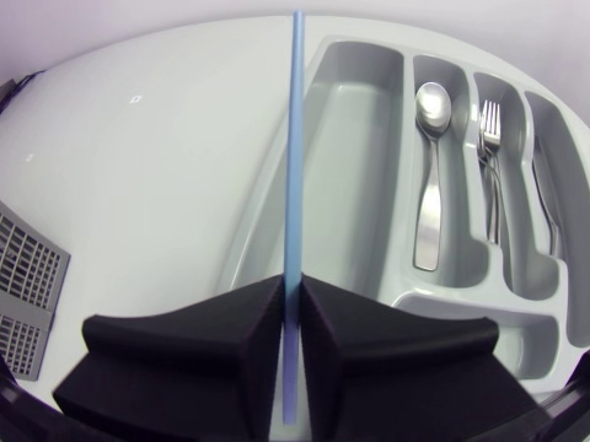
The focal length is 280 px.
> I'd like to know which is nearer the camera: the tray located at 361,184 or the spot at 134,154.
tray located at 361,184
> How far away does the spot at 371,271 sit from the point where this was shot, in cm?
16.6
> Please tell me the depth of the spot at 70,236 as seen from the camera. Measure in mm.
218
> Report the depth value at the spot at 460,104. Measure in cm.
21.6
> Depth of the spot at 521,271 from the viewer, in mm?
160
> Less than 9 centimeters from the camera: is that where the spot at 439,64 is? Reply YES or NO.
NO
